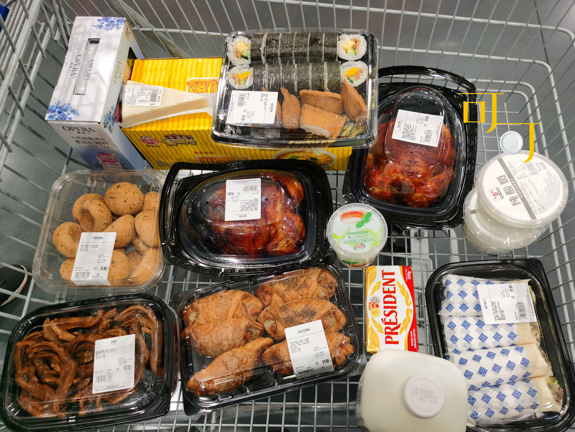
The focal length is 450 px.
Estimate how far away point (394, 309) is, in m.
0.720
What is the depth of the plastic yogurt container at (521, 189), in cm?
73.4
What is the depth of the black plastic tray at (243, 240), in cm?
79.6
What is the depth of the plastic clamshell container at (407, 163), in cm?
81.8
